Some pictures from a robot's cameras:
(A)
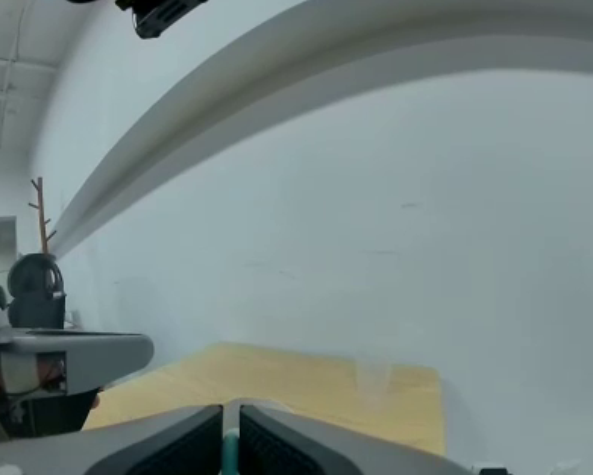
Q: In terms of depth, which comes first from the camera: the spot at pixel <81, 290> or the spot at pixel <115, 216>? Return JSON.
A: {"value": "spot at pixel <115, 216>"}
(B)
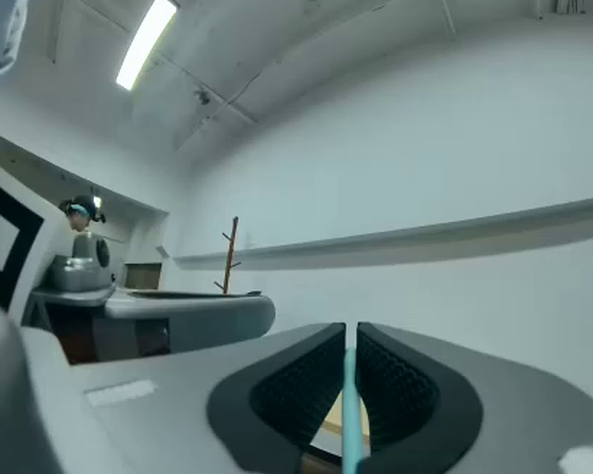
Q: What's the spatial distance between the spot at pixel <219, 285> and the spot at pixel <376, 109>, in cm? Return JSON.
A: {"value_cm": 172.7}
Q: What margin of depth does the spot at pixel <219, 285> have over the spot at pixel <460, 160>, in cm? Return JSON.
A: {"value_cm": 89.3}
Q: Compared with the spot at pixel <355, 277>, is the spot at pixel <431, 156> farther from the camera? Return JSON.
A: {"value": false}
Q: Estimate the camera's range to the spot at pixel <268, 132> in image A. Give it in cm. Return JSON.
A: {"value_cm": 57.4}
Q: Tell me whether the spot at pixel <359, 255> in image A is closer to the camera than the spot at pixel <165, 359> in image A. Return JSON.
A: {"value": true}
